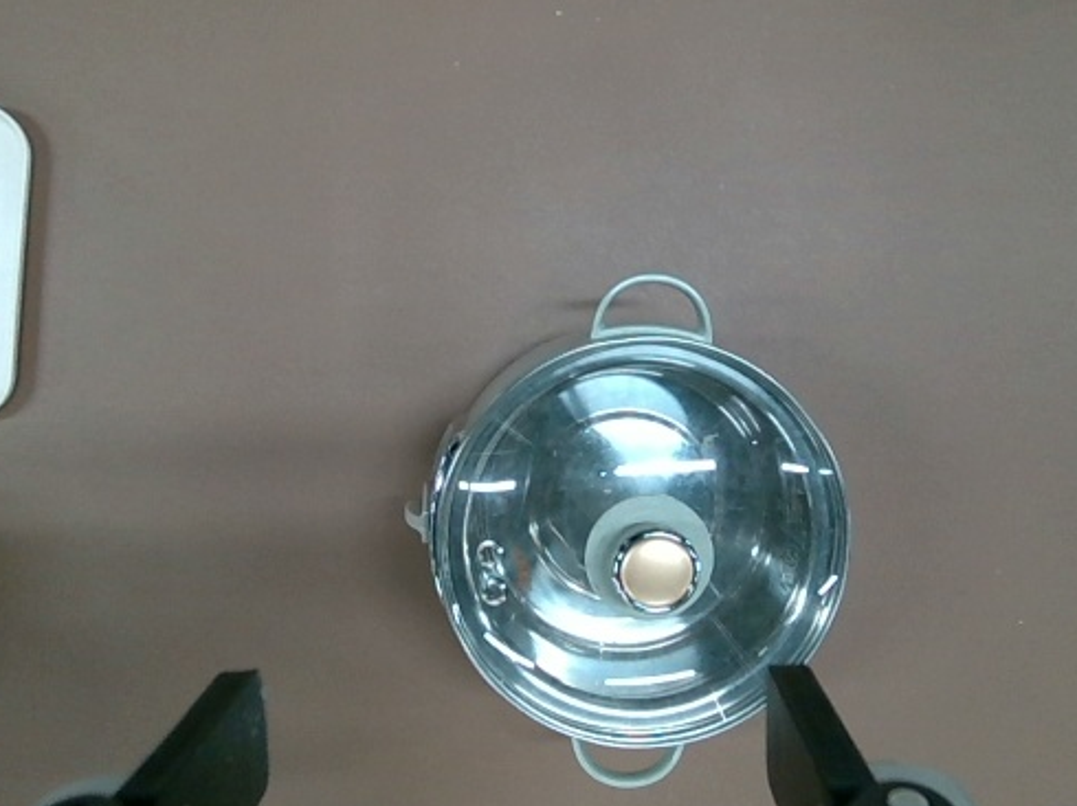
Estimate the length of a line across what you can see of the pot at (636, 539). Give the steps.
True span: about 23.9 cm
Edge pixels: (482, 675), (791, 397)
Span in pixels = sqrt((791 - 482)^2 + (675 - 397)^2) = 416 px
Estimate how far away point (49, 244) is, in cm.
59.2
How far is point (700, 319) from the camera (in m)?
0.62
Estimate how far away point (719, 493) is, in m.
0.59
